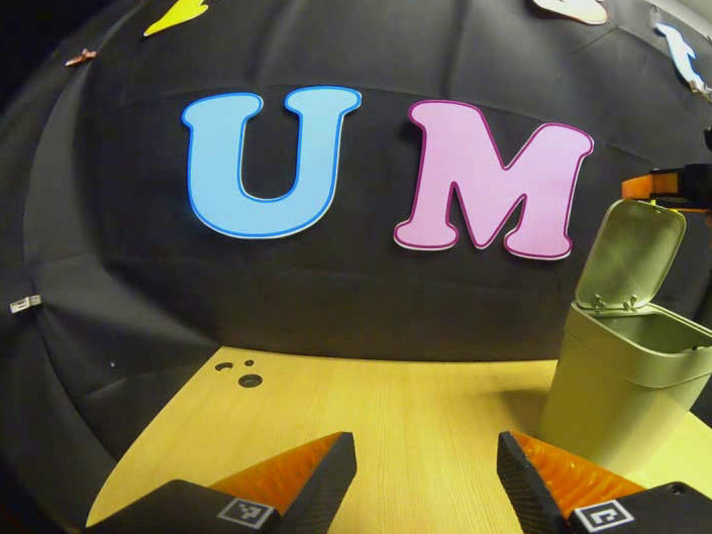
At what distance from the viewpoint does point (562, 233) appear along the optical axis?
51.6 cm

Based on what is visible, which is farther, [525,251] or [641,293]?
[525,251]

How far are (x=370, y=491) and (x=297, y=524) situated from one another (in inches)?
14.64

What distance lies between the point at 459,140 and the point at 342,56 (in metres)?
0.275

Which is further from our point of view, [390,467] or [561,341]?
[561,341]

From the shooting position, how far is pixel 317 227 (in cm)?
56.9

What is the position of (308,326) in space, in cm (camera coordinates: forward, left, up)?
(65.4, 10.1, -13.7)

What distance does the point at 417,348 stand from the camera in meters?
0.643

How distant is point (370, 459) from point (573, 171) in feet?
2.167

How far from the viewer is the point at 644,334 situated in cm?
37.1

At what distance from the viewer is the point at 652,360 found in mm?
207

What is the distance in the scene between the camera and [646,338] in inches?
14.43

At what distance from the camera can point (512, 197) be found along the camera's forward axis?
0.508m

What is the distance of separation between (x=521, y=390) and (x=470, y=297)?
249 millimetres

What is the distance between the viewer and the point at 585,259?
53.0cm

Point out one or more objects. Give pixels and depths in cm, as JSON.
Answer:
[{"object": "table", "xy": [405, 407], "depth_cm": 52.8}, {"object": "bin", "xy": [627, 382], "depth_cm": 23.2}]

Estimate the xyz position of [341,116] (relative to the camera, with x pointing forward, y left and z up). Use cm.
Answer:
(49.1, 3.6, 28.5)

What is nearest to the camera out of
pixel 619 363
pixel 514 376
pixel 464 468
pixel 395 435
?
pixel 619 363
